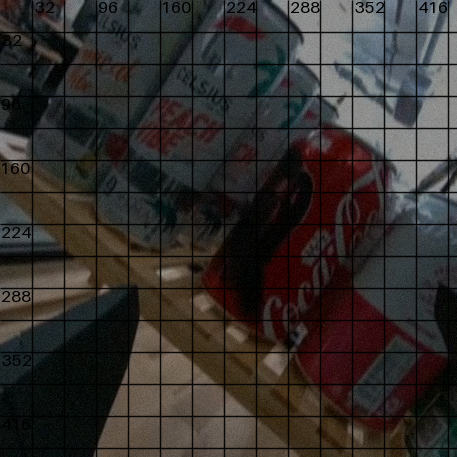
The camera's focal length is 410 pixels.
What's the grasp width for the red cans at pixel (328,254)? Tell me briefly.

Around 2.4 in, I'd say.

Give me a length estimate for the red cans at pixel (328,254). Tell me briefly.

Around 4.7 in, longest side.

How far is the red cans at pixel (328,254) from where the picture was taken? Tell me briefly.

8.8 in.

